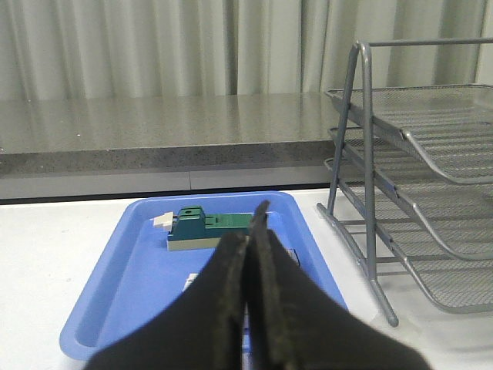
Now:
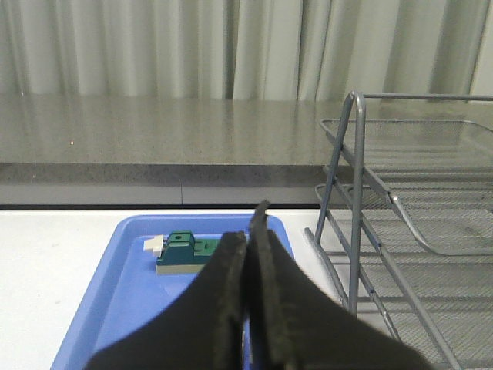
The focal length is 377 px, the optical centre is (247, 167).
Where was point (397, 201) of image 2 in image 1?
[410, 137]
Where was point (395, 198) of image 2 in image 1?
[408, 134]
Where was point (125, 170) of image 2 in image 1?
[132, 156]
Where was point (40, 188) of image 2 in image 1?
[48, 179]
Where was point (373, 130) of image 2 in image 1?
[381, 98]
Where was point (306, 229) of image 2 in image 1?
[319, 204]
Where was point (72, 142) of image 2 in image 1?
[78, 135]
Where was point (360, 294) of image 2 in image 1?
[379, 254]
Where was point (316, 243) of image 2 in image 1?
[330, 215]
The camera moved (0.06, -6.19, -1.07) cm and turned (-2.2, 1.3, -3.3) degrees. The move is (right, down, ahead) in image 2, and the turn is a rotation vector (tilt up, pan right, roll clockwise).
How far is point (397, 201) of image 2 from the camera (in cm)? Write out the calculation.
Match in image 1: (410, 137)
Lens distortion: small
With the camera's turn undone = (410, 137) rotated by (2.2, -1.3, 3.3) degrees = (402, 132)
Parallax in y = 132 - 201 = -69 px
Pixels from centre = 132 - 167 = -35 px
Depth = (focal length * move down - pixels from centre * move ahead) / parallax = (377 * (-6.19) - (-35) * (-1.07)) / (-69) = (-2333.63 - 37.45) / (-69) = -2371.08 / (-69) = 34.4 cm
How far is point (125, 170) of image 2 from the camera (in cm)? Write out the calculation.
Match in image 1: (132, 156)
Lens distortion: small
With the camera's turn undone = (132, 156) rotated by (2.2, -1.3, 3.3) degrees = (124, 134)
Parallax in y = 134 - 170 = -36 px
Pixels from centre = 134 - 167 = -33 px
Depth = (focal length * move down - pixels from centre * move ahead) / parallax = (377 * (-6.19) - (-33) * (-1.07)) / (-36) = (-2333.63 - 35.31) / (-36) = -2368.94 / (-36) = 65.8 cm
